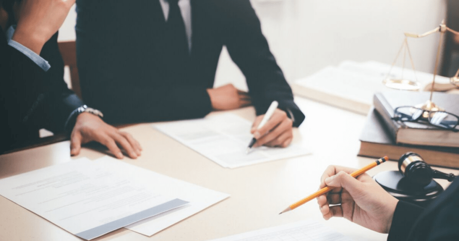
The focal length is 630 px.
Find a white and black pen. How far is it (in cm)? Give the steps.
Location: (263, 122)
Edges: (246, 152), (275, 101)
Size in pixels = sqrt((275 - 246)**2 + (152 - 101)**2) = 59 px
True size ~ 12.0 cm
Depth = focal length * true size / size in pixels = 630 * 12.0 / 59 = 128.1 cm
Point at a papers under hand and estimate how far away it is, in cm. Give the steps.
Location: (224, 140)
Edges: (154, 125), (308, 152)
Size in pixels = sqrt((308 - 154)**2 + (152 - 125)**2) = 156 px
True size ~ 31.6 cm
Depth = focal length * true size / size in pixels = 630 * 31.6 / 156 = 127.6 cm
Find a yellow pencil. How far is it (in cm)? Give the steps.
Location: (329, 188)
Edges: (279, 213), (388, 157)
Size in pixels = sqrt((388 - 279)**2 + (213 - 157)**2) = 123 px
True size ~ 18.7 cm
Depth = focal length * true size / size in pixels = 630 * 18.7 / 123 = 95.8 cm
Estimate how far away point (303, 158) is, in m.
1.185
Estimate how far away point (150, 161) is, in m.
1.159
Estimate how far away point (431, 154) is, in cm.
114.8
